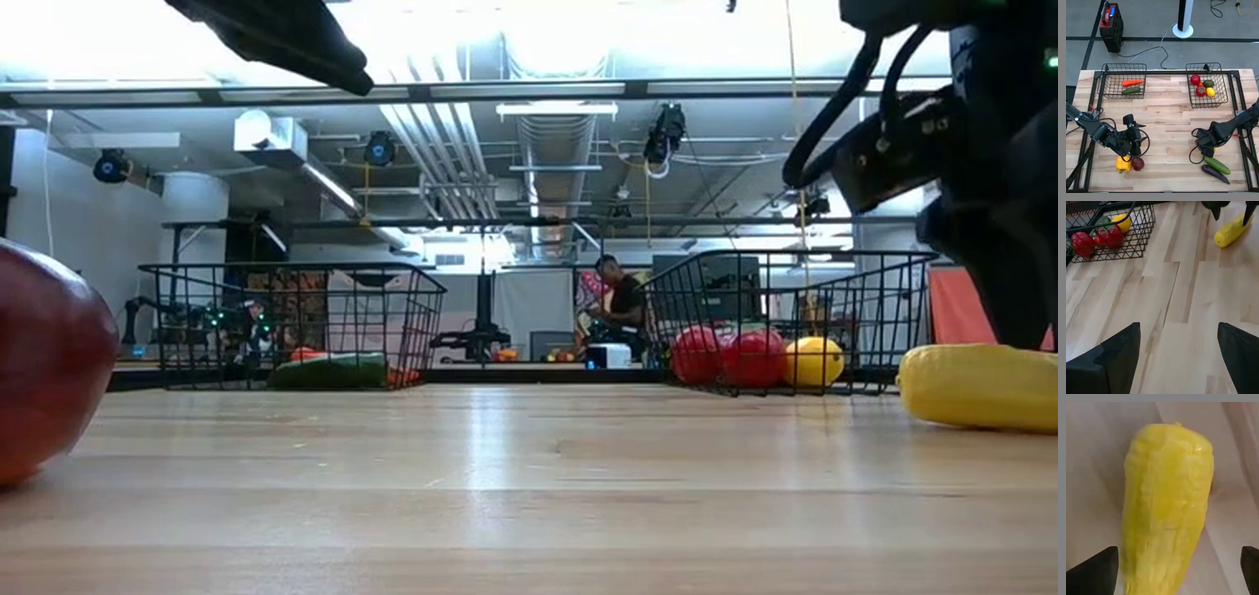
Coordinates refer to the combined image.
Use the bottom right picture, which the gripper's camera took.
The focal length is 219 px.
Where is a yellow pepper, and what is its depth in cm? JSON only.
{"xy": [1165, 523], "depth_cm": 9.1}
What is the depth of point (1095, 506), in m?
0.125
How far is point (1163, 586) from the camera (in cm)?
10.5
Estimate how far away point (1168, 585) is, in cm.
10.5
